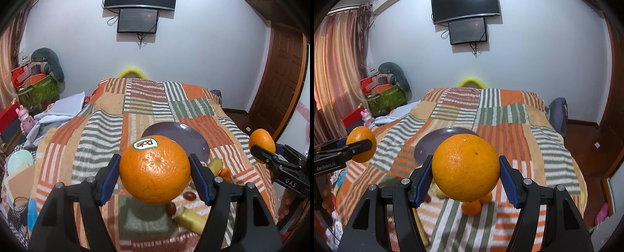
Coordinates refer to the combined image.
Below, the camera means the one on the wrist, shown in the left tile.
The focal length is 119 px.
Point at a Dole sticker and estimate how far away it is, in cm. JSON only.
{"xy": [146, 144], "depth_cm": 9.8}
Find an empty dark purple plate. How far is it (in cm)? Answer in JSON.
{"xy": [185, 139], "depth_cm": 34.9}
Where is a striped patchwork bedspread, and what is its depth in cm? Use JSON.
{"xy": [100, 135], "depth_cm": 30.4}
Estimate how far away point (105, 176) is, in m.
0.075
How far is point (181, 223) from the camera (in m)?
0.157
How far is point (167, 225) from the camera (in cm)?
16.1
